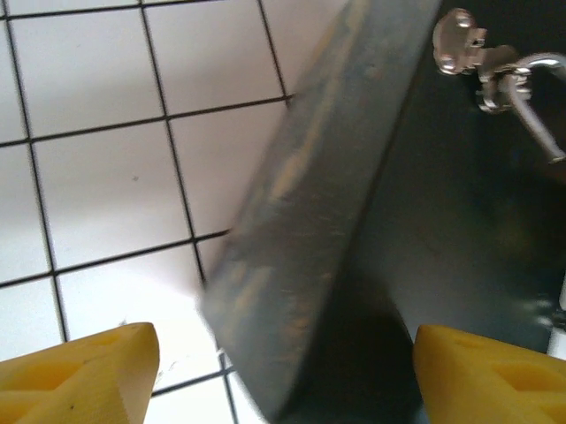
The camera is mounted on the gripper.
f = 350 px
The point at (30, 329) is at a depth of 238 millimeters.
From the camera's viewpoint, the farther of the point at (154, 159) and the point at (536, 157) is the point at (154, 159).
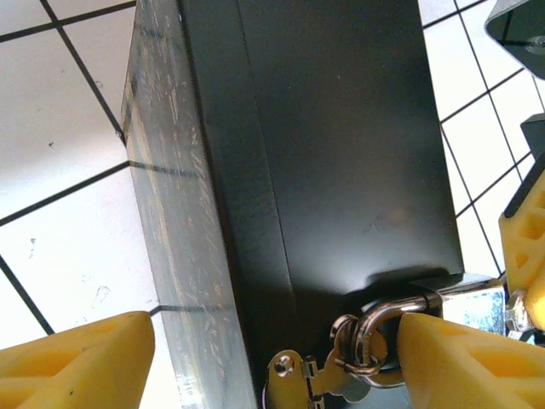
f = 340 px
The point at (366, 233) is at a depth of 92 millimeters.
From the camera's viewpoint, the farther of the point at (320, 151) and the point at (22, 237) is the point at (22, 237).
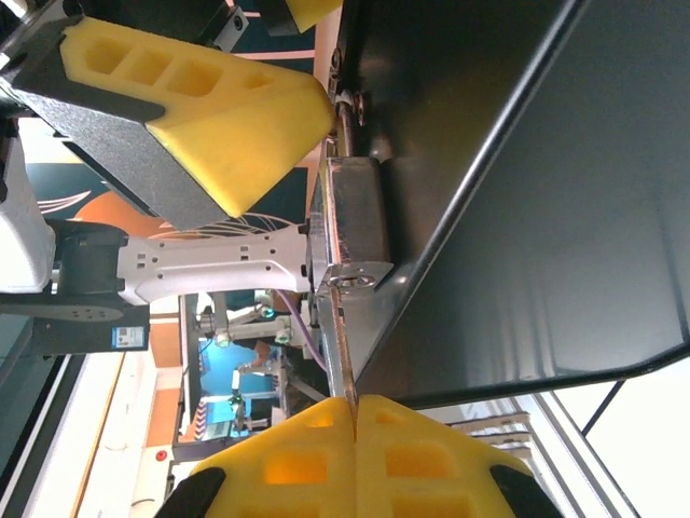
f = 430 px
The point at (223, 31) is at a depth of 178 millimeters.
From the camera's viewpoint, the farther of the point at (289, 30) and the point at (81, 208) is the point at (81, 208).
